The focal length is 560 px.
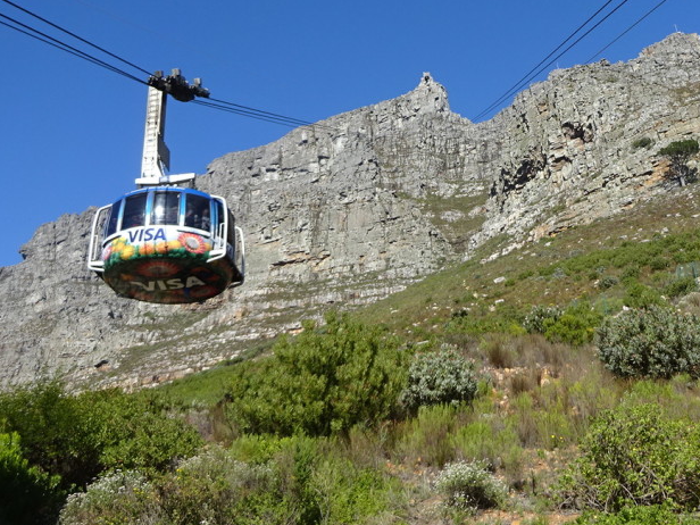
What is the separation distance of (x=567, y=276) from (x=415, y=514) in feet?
85.0

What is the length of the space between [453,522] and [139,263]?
569 cm

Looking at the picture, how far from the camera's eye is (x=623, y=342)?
449 inches

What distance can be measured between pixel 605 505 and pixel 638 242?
31811mm

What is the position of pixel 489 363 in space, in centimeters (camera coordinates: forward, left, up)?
(1452, -370, -263)

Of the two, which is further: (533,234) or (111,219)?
(533,234)

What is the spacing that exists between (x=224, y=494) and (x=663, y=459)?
5297mm

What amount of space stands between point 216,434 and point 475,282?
33.8 metres

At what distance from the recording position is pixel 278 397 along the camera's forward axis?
1069 centimetres

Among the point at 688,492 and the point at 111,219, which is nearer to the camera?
the point at 688,492

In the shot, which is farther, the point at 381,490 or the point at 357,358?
the point at 357,358

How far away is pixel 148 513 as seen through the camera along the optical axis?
731 cm

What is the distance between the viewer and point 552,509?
6.43 m

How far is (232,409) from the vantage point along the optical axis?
12.0m

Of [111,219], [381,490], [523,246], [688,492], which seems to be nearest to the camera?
[688,492]

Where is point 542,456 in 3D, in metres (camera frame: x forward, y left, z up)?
(7.95, -2.80, -2.78)

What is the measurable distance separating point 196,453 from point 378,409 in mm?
3174

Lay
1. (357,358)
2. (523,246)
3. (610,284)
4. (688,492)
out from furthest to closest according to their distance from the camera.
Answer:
(523,246) > (610,284) > (357,358) > (688,492)

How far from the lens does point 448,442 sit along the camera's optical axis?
8.94 metres

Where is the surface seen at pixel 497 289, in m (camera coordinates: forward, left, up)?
(36.10, -9.83, -1.76)

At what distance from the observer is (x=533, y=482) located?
22.9ft

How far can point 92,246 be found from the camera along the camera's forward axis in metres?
9.56

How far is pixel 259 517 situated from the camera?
7237 mm
